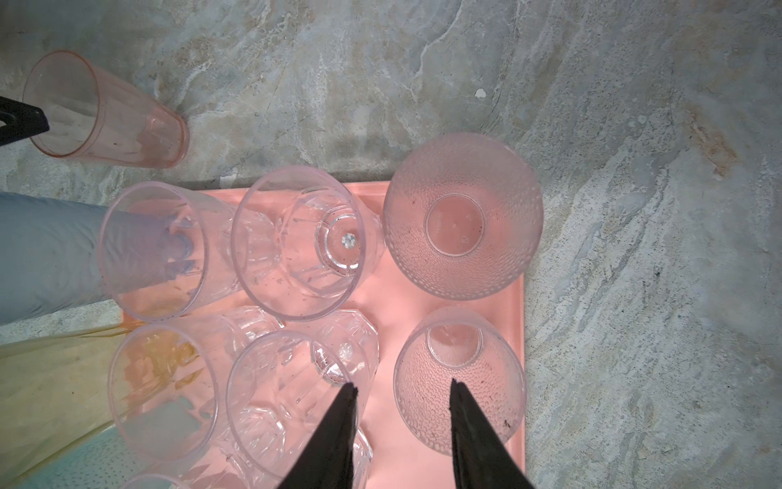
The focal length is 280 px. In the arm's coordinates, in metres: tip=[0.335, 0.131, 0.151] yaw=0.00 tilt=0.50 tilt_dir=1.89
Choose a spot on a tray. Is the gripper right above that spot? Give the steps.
Tray: pixel (395, 304)
Going straight down, the gripper lands at: (427, 305)
Gap right in the picture ~ -0.028 m
Gap up in the picture ~ 0.000 m
Picture right, in the arm's axes = (cos(yaw), sin(yaw)) = (cos(0.00), sin(0.00)) = (1.000, 0.000)
Picture up, in the arm's axes = (-sin(yaw), cos(yaw)) = (0.000, 1.000)
Move = gap right * picture right + gap up * picture up = -0.028 * (1.000, 0.000) + 0.000 * (0.000, 1.000) = (-0.028, 0.000) m
New position = tip + move = (0.335, 0.131) + (-0.028, 0.000) = (0.307, 0.131) m
Distance to move = sqrt((-0.028)**2 + 0.000**2) = 0.028 m
Lined up (within 0.02 m)? 0.028 >= 0.02, so no
